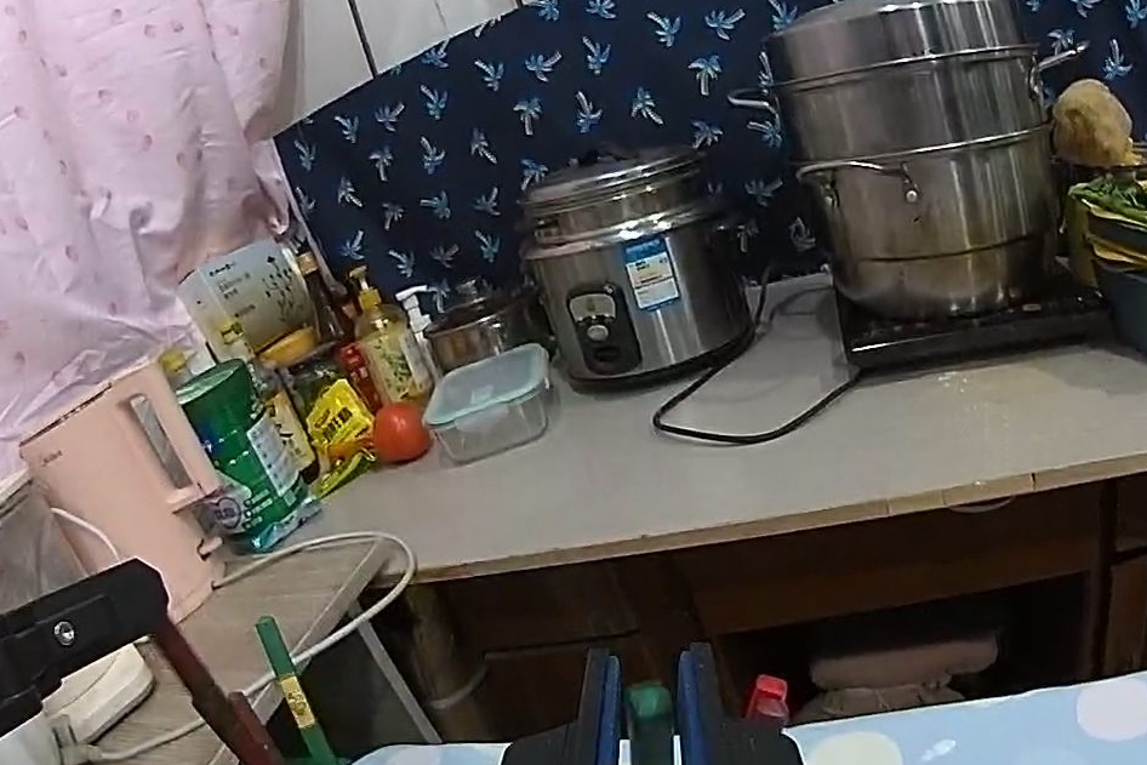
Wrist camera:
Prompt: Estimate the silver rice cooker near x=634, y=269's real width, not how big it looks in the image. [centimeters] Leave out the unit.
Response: 24.0

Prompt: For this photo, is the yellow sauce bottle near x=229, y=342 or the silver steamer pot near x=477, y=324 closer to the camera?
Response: yellow sauce bottle

